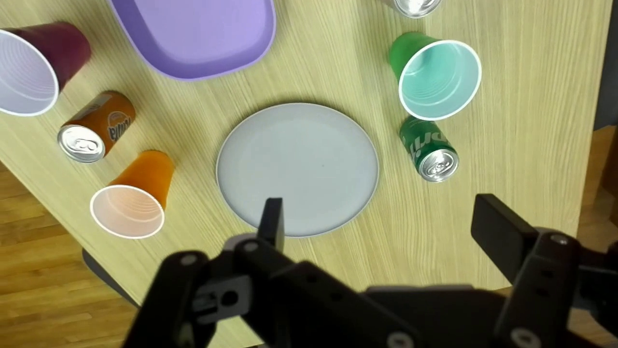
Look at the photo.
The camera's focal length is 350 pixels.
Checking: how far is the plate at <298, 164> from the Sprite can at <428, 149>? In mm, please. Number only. 211
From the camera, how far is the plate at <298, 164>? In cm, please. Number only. 57.7
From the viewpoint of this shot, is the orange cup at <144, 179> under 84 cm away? yep
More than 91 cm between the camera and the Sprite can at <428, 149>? nope
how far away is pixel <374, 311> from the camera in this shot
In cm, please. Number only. 7.7
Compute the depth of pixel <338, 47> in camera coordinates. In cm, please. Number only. 48.2
